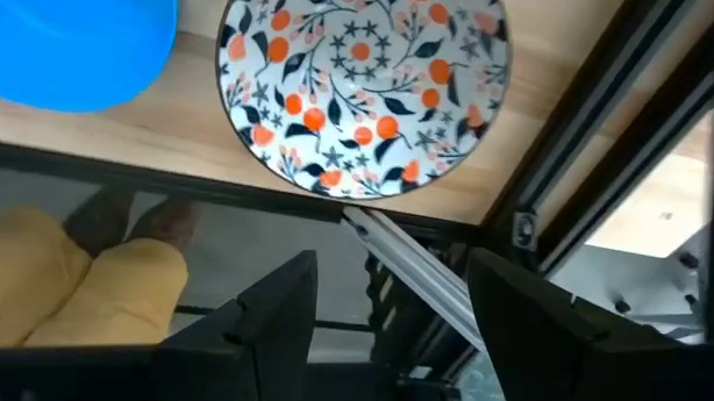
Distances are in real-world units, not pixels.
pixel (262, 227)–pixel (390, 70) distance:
16.2cm
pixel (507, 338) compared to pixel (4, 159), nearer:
pixel (507, 338)
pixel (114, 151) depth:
25.0cm
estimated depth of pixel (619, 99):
20.4cm
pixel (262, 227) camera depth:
29.5cm
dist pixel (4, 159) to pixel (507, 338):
32.3cm
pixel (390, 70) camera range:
19.3cm
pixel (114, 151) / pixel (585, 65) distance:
29.5cm
